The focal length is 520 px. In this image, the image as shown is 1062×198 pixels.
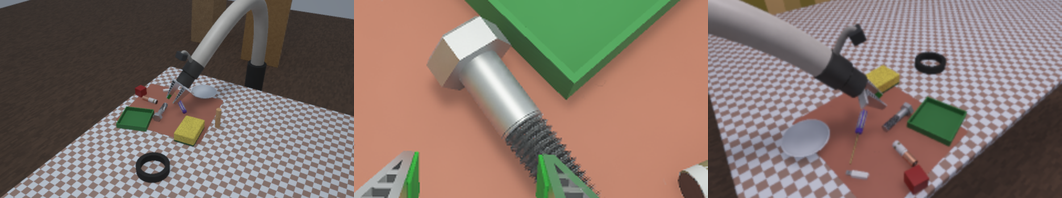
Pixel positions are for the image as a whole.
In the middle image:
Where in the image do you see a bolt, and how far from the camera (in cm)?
(498,92), 20.9 cm

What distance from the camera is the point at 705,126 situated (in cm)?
24.3

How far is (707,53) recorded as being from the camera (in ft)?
0.84

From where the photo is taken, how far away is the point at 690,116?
24.3 cm

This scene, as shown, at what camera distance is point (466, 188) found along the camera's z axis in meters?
0.22

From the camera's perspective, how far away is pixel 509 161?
225mm

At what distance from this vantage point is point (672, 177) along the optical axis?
0.23 m

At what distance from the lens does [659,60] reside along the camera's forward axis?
252 millimetres
